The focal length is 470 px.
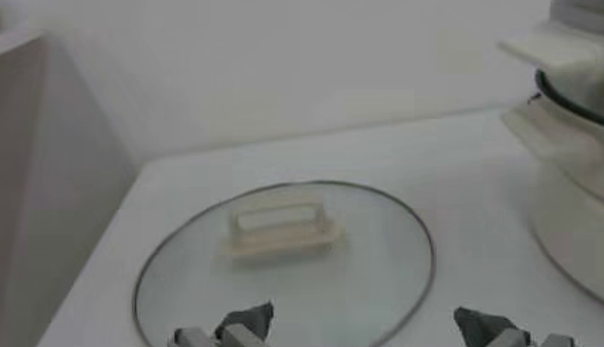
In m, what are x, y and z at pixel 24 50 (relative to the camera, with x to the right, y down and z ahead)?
(-0.354, -0.157, 0.643)

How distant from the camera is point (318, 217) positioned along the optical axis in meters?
0.427

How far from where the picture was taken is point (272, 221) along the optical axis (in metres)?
0.443

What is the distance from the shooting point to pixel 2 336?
883mm

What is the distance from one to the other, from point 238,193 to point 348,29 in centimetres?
26.2

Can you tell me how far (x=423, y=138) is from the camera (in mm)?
623

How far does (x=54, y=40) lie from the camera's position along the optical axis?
0.638 meters

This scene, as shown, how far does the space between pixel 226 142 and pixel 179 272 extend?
28.8cm

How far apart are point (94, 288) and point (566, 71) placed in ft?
1.443

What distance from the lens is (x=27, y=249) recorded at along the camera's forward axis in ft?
2.601

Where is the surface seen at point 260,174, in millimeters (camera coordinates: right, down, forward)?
(-52, 3, 609)

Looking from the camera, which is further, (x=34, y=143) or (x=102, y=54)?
(x=34, y=143)

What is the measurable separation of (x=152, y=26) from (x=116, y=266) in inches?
12.52

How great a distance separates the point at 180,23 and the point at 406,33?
296 mm

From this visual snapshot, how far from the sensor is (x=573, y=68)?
259 millimetres

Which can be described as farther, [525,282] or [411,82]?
[411,82]

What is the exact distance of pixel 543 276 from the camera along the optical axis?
367 mm

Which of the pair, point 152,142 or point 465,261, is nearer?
point 465,261

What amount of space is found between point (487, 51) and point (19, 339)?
94.4cm

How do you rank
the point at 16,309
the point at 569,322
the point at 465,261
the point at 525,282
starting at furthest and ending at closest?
the point at 16,309, the point at 465,261, the point at 525,282, the point at 569,322

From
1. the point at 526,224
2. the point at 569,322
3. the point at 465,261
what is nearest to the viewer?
the point at 569,322

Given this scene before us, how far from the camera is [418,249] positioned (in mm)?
423

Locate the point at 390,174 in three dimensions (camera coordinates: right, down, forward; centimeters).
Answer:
(10.7, 0.2, 55.5)
